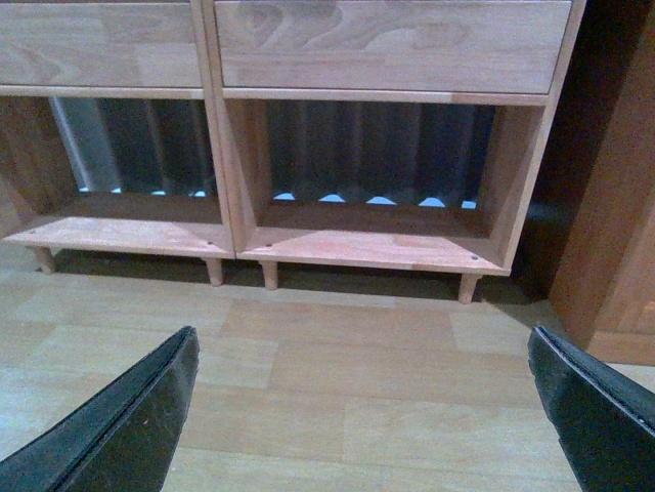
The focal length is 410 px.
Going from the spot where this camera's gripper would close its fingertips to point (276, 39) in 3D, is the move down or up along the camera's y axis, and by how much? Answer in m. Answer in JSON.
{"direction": "up", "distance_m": 0.374}

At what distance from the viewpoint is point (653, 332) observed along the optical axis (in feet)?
2.45

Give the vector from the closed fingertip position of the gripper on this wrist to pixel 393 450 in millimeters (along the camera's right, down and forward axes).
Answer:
(96, 291, 536)

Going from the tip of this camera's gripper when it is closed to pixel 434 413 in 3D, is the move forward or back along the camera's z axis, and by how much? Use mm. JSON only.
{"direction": "forward", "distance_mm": 589}

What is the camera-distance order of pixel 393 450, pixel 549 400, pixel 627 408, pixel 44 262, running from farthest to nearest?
pixel 44 262, pixel 393 450, pixel 549 400, pixel 627 408

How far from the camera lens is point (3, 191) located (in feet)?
3.06

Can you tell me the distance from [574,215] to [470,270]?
0.23 m

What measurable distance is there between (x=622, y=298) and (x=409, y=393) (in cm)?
41.5

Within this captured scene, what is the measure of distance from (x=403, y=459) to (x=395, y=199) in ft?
2.27

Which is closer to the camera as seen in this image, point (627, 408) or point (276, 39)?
point (627, 408)

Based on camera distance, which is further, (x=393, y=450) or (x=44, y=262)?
(x=44, y=262)

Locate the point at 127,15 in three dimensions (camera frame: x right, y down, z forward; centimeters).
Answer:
(-33.7, -39.5, 67.9)

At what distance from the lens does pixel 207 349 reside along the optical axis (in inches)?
31.97

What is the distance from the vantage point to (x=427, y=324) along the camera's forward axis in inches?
34.31

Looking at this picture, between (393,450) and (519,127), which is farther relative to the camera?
(519,127)

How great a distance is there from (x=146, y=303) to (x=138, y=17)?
569 mm

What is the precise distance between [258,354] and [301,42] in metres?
0.57

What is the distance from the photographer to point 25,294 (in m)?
0.94

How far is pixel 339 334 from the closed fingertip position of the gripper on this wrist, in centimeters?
76.0

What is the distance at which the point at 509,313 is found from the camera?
89.5 centimetres

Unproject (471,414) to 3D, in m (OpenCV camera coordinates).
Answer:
(0.244, 0.278, 0.687)

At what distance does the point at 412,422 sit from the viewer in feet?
2.22

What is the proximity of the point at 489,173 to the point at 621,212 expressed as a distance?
1.103 ft

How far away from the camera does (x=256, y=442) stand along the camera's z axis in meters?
0.65

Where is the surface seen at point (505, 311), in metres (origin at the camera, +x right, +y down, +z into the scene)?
(0.394, 0.134, 0.901)

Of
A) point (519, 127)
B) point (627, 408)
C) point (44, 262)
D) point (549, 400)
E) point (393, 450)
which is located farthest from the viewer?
point (44, 262)

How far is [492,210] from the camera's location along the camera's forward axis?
0.95 meters
